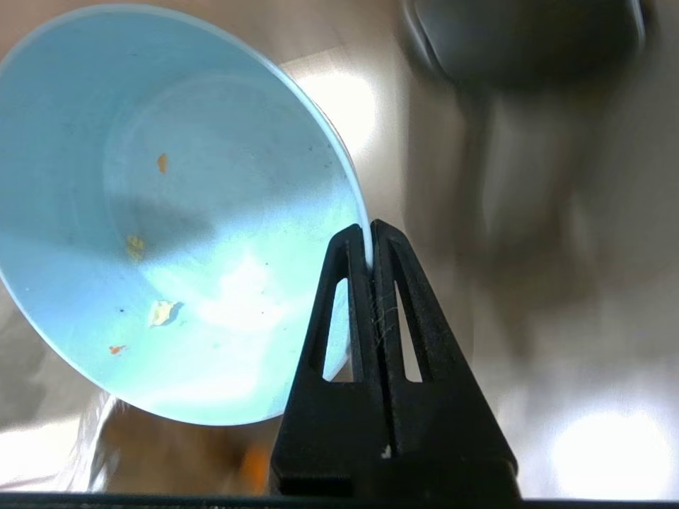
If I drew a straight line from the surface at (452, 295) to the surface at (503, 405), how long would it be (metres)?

0.150 metres.

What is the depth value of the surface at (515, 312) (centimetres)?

60.1 centimetres.

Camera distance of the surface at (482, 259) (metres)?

0.555 metres.

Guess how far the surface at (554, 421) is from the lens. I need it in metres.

0.537 metres.

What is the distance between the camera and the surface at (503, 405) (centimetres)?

55.3 centimetres.

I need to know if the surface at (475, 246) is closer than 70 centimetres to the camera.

Yes.

